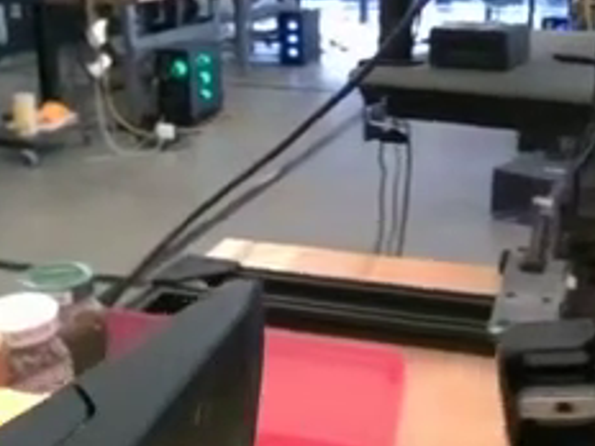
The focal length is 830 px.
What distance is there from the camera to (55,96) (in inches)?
180.49

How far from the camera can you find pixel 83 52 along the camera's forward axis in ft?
14.973

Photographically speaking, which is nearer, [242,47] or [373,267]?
[373,267]

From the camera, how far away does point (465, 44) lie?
1.068 meters

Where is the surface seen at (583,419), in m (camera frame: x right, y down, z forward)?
(0.097, 0.066, 0.281)

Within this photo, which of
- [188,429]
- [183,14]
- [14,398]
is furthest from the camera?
[183,14]

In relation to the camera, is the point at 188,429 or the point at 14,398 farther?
the point at 14,398

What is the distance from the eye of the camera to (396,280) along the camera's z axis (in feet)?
2.554

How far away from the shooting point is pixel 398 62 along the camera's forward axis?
3.700ft

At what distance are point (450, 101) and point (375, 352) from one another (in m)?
0.578

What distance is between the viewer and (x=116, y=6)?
4479 millimetres

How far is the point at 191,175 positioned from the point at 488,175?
56.67 inches

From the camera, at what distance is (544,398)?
0.278 meters

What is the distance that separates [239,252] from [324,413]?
0.364 m

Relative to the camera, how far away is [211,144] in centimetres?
468.9

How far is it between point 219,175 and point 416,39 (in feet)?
9.930

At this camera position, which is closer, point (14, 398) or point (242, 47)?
point (14, 398)

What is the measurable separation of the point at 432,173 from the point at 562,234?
3239 mm

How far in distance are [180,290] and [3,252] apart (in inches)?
106.27

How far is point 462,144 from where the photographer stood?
4292mm

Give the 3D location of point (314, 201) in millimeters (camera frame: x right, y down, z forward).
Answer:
(80, -103, 3725)

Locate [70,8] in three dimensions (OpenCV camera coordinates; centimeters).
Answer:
(-120.3, -114.7, 443.9)

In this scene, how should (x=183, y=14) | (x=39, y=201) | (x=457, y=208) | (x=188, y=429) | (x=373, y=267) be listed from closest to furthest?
(x=188, y=429) < (x=373, y=267) < (x=457, y=208) < (x=39, y=201) < (x=183, y=14)
